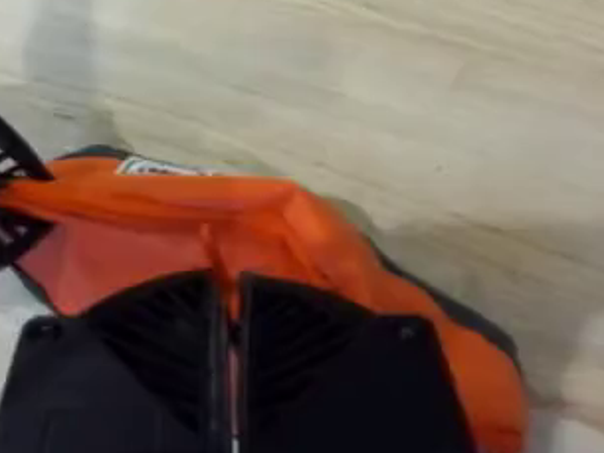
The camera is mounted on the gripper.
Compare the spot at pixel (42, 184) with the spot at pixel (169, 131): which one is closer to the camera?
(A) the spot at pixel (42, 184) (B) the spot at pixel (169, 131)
A
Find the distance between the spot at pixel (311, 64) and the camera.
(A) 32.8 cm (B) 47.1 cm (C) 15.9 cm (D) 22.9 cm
A
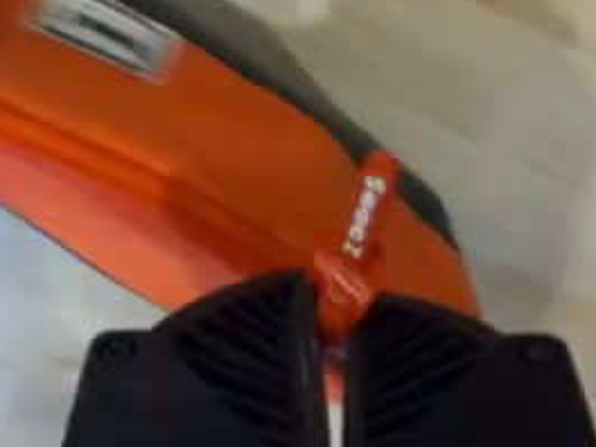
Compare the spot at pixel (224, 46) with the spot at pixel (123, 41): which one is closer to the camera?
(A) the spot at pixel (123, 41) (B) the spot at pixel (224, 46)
A
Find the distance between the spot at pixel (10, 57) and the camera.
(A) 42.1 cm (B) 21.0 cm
B
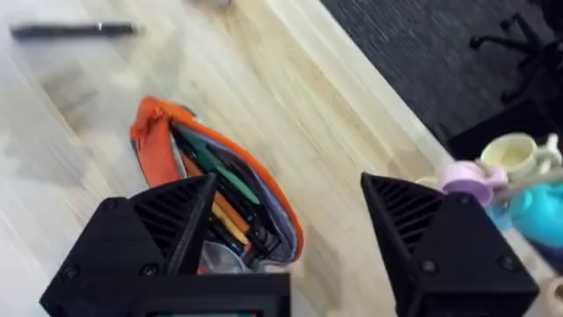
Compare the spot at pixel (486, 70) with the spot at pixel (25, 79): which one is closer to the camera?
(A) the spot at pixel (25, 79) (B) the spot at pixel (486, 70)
A
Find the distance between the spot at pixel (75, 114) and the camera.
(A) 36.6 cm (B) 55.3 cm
A
